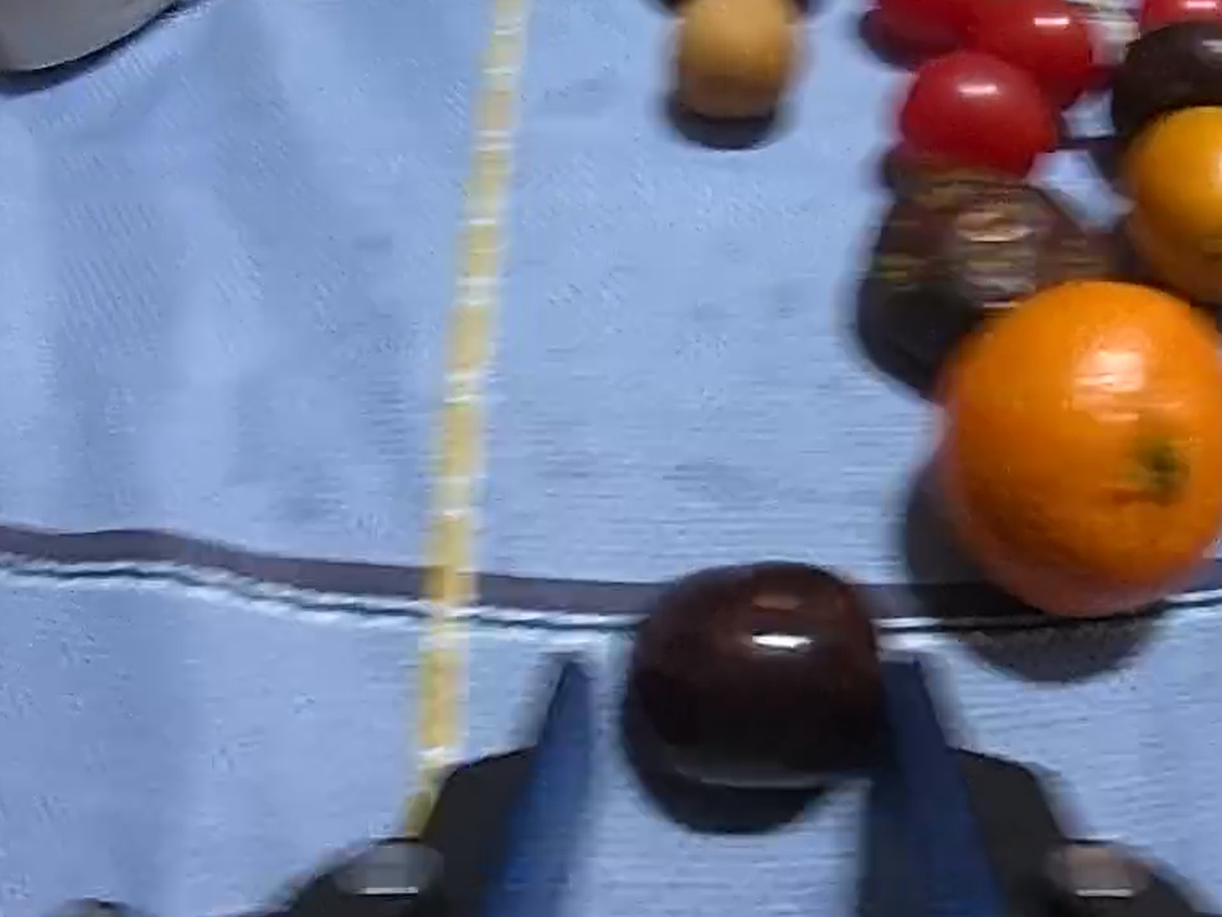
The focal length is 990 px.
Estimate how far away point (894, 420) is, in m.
0.160
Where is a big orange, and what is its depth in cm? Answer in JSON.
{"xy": [1092, 441], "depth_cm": 11.4}
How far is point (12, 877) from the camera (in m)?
0.104
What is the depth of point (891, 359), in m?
0.167
